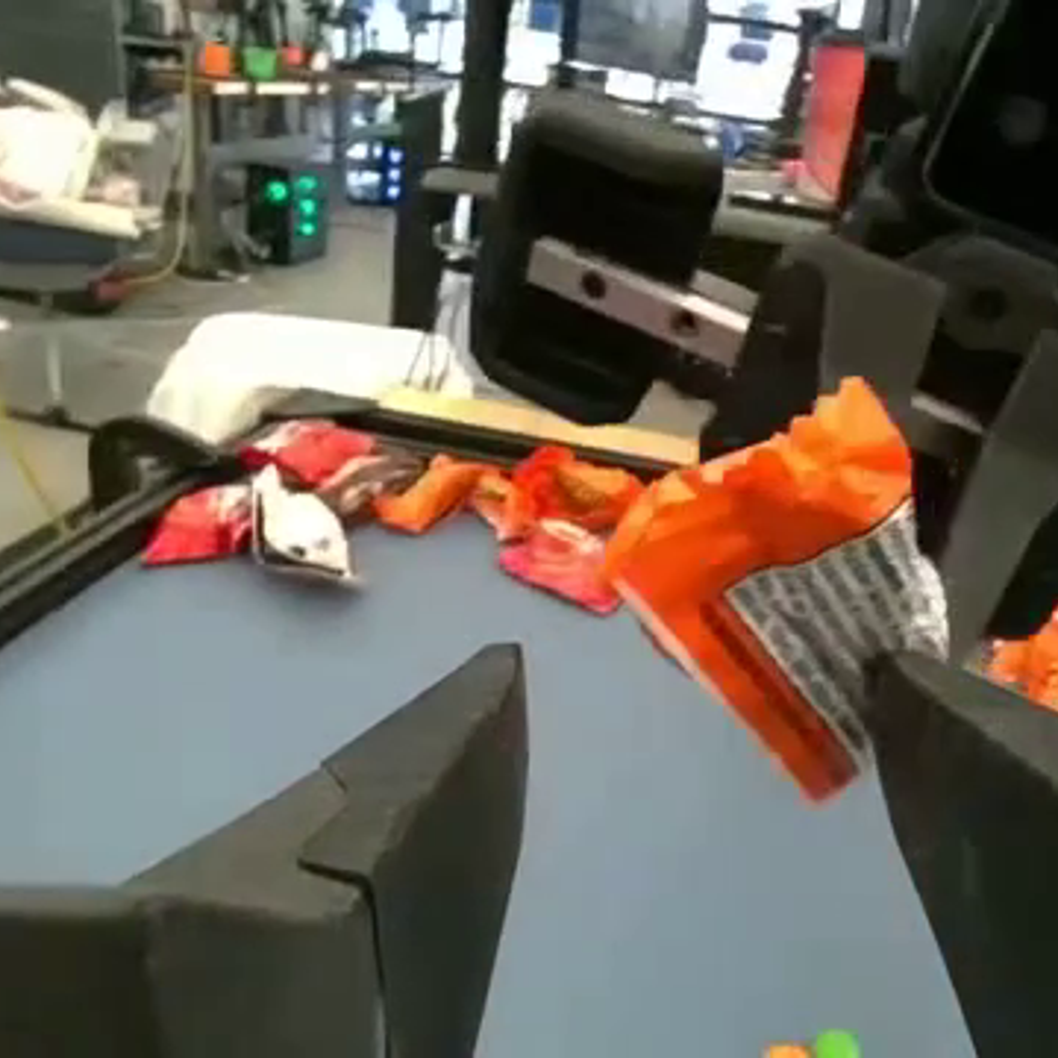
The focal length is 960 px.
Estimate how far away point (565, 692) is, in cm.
43.3
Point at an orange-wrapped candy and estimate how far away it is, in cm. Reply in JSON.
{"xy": [771, 574], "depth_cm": 10.4}
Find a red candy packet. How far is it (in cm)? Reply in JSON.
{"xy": [204, 527], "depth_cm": 49.4}
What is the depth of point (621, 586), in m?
0.104
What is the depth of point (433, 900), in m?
0.071
